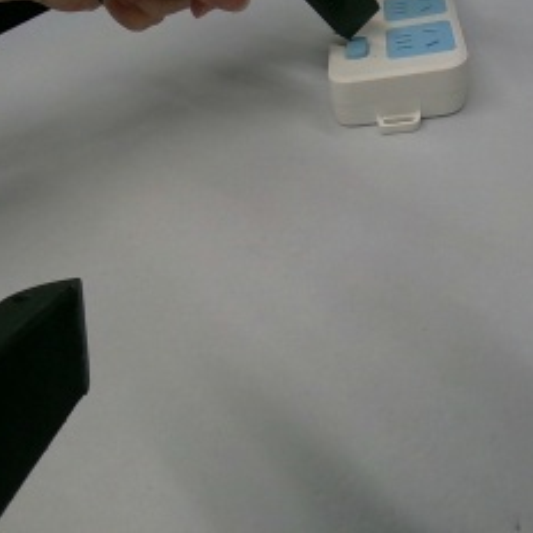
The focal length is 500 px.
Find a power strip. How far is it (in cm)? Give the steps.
Position in the image: (396, 67)
Opposite edges: (329, 57), (467, 57)
Size in pixels = 467 − 329 = 138 px
Physical size ≈ 7.1 cm
Distance = focal length × physical size ÷ size in pixels = 500 × 7.1 ÷ 138 = 25.7 cm
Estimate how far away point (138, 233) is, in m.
0.261
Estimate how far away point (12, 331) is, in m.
0.074
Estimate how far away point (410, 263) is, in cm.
20.7
